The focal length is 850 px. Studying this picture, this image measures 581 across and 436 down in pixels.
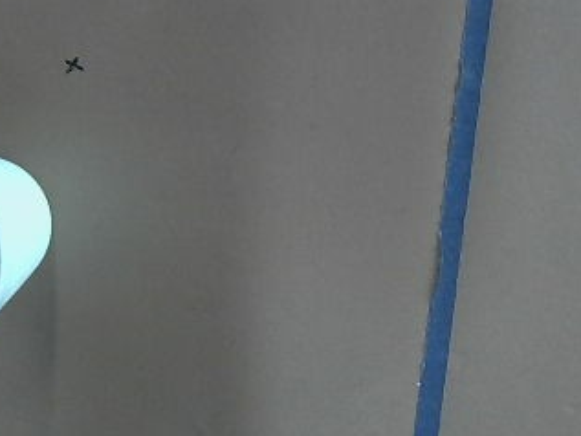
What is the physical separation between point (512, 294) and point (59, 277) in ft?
0.627

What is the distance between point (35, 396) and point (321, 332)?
127 millimetres

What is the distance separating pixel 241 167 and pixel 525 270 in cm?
12.5

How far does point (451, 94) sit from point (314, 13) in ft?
0.216

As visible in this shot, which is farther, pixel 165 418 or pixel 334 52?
pixel 165 418

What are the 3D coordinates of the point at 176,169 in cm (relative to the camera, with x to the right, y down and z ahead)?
(-4.8, -2.1, 35.6)

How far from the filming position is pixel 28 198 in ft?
1.098

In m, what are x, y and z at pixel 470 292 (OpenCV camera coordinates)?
(0.075, 0.031, 0.359)

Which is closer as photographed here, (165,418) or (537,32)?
(537,32)

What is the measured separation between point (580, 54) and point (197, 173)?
0.542 ft

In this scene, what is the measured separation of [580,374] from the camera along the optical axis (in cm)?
36.2

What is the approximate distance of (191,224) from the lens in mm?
359

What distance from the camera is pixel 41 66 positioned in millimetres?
352

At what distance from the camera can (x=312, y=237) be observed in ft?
1.175

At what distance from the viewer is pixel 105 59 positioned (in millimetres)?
351

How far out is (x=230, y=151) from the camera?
355 millimetres

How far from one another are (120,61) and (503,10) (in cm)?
16.0

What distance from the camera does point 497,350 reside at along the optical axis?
36.2 cm

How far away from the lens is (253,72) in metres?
0.350

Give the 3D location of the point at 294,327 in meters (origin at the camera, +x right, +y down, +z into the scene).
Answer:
(0.001, 0.046, 0.364)
